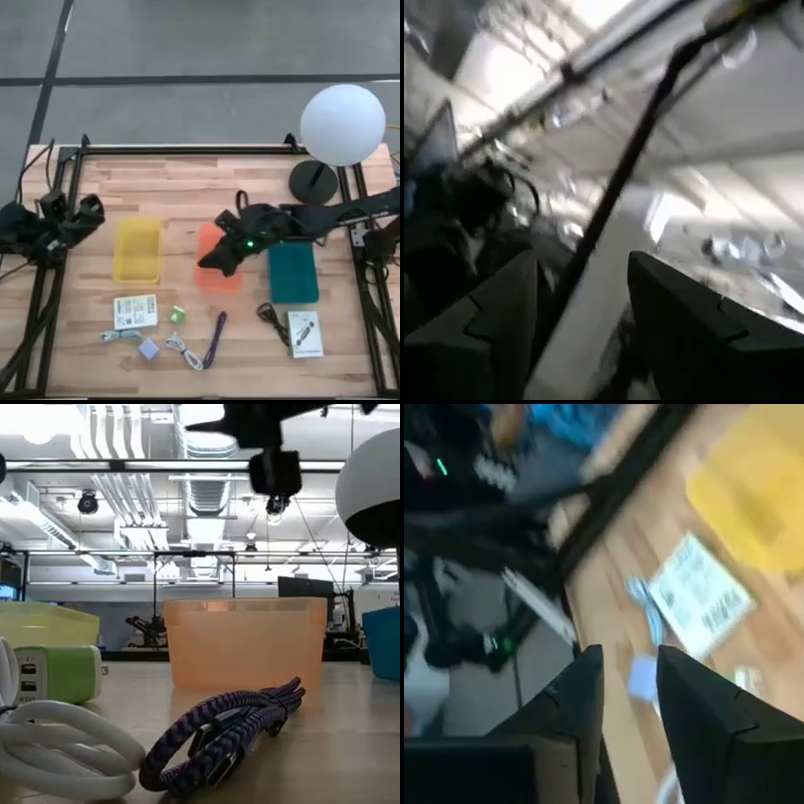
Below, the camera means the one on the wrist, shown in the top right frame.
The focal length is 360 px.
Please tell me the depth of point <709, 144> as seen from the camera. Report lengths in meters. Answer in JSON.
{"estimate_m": 3.111}

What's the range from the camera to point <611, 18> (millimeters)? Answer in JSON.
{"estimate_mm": 2254}

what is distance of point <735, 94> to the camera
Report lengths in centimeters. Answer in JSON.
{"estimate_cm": 252.4}

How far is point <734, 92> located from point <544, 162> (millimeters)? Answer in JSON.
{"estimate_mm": 2398}

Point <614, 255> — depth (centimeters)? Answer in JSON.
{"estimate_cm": 380.7}

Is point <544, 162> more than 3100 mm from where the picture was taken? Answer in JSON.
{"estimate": true}

